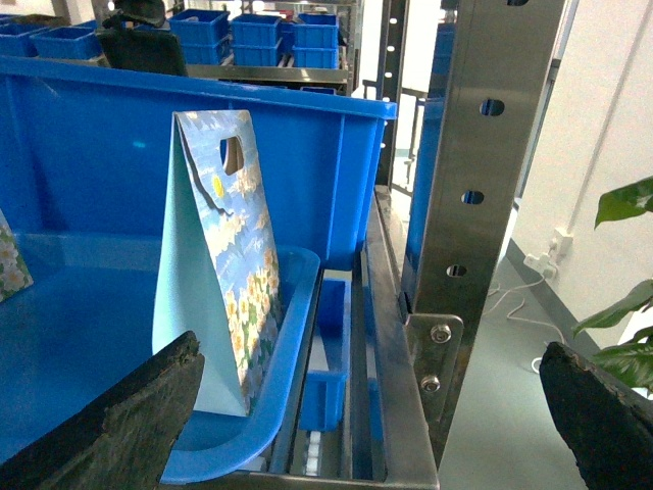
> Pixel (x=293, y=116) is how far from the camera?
It's roughly 0.359 meters from the lens.
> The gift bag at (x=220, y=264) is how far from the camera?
It's roughly 0.199 meters from the lens.
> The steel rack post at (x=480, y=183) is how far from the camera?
It's roughly 0.230 meters from the lens.
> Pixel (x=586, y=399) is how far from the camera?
It's roughly 0.082 meters from the lens.
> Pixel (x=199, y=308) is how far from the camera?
It's roughly 0.199 meters from the lens.
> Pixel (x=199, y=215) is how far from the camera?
It's roughly 0.180 meters from the lens.
